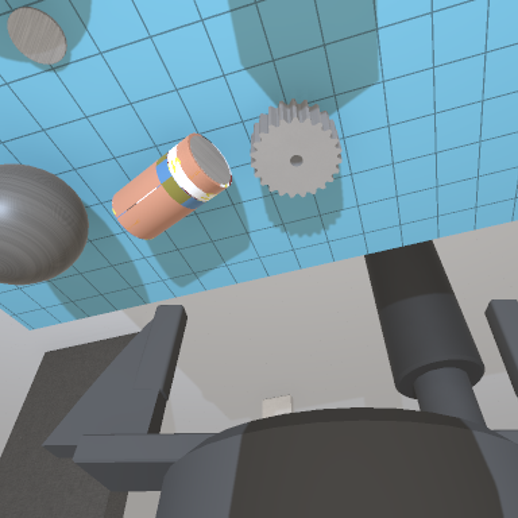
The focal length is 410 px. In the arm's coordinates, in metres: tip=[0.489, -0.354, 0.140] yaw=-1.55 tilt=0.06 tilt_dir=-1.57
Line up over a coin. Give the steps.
Coin: pixel (37, 35)
Spot straight below the gripper: (308, 131)
Offset right in the picture ≈ -0.120 m
Offset up in the picture ≈ 0.044 m
Picture right, in the arm's axes = (cos(yaw), sin(yaw)) = (cos(-1.55), sin(-1.55)) = (0.021, -1.000)
Picture up, in the arm's axes = (-sin(yaw), cos(yaw)) = (1.000, 0.021)
Move = offset right × picture right + offset up × picture up = -0.120 × (0.021, -1.000) + 0.044 × (1.000, 0.021) = (0.041, 0.121) m
New position = tip + move = (0.489, -0.354) + (0.041, 0.121) = (0.530, -0.233) m
Distance to move = √(0.041² + 0.121²) = 0.128 m
Lined up before the move (within 0.02 m)? 0.128 ≥ 0.02, so no
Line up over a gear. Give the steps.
Gear: pixel (296, 139)
Spot straight below the gripper: (308, 131)
Offset right in the picture ≈ -0.006 m
Offset up in the picture ≈ -0.005 m
Picture right, in the arm's axes = (cos(yaw), sin(yaw)) = (cos(-1.55), sin(-1.55)) = (0.021, -1.000)
Picture up, in the arm's axes = (-sin(yaw), cos(yaw)) = (1.000, 0.021)
Move = offset right × picture right + offset up × picture up = -0.006 × (0.021, -1.000) + (-0.005) × (1.000, 0.021) = (-0.005, 0.006) m
New position = tip + move = (0.489, -0.354) + (-0.005, 0.006) = (0.484, -0.348) m
Distance to move = √((-0.005)² + 0.006²) = 0.008 m
Lined up before the move (within 0.02 m)? 0.008 < 0.02, so yes
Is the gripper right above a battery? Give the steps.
Battery: pixel (171, 188)
Spot straight below the gripper: (308, 131)
Offset right in the picture ≈ -0.071 m
Offset up in the picture ≈ -0.023 m
Picture right, in the arm's axes = (cos(yaw), sin(yaw)) = (cos(-1.55), sin(-1.55)) = (0.021, -1.000)
Picture up, in the arm's axes = (-sin(yaw), cos(yaw)) = (1.000, 0.021)
Move = offset right × picture right + offset up × picture up = -0.071 × (0.021, -1.000) + (-0.023) × (1.000, 0.021) = (-0.024, 0.071) m
New position = tip + move = (0.489, -0.354) + (-0.024, 0.071) = (0.465, -0.283) m
Distance to move = √((-0.024)² + 0.071²) = 0.075 m
Lined up (within 0.02 m)? 0.075 ≥ 0.02, so no
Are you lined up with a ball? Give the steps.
Ball: pixel (19, 224)
Spot straight below the gripper: (308, 131)
Offset right in the picture ≈ -0.140 m
Offset up in the picture ≈ -0.022 m
Picture right, in the arm's axes = (cos(yaw), sin(yaw)) = (cos(-1.55), sin(-1.55)) = (0.021, -1.000)
Picture up, in the arm's axes = (-sin(yaw), cos(yaw)) = (1.000, 0.021)
Move = offset right × picture right + offset up × picture up = -0.140 × (0.021, -1.000) + (-0.022) × (1.000, 0.021) = (-0.025, 0.140) m
New position = tip + move = (0.489, -0.354) + (-0.025, 0.140) = (0.464, -0.214) m
Distance to move = √((-0.025)² + 0.140²) = 0.142 m
Lined up (within 0.02 m)? 0.142 ≥ 0.02, so no
